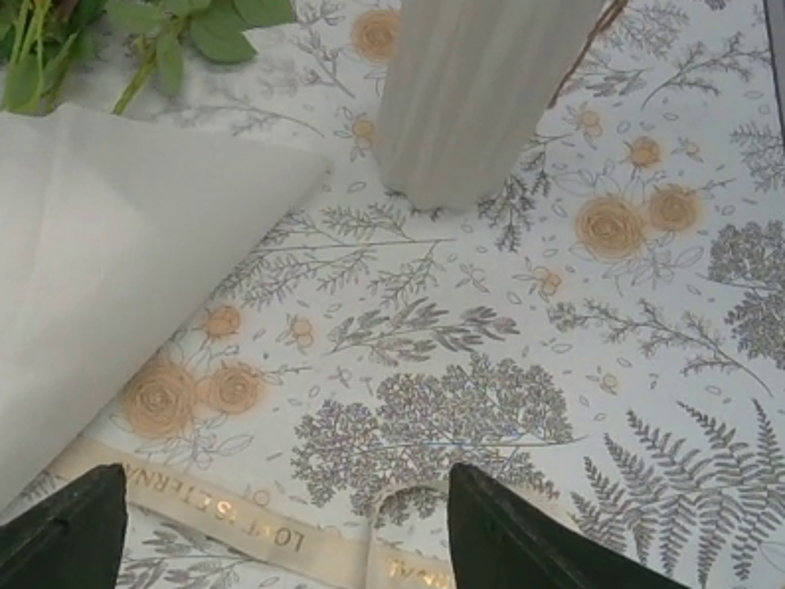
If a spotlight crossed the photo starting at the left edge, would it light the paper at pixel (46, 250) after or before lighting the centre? Before.
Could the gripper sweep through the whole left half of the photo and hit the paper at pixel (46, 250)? Yes.
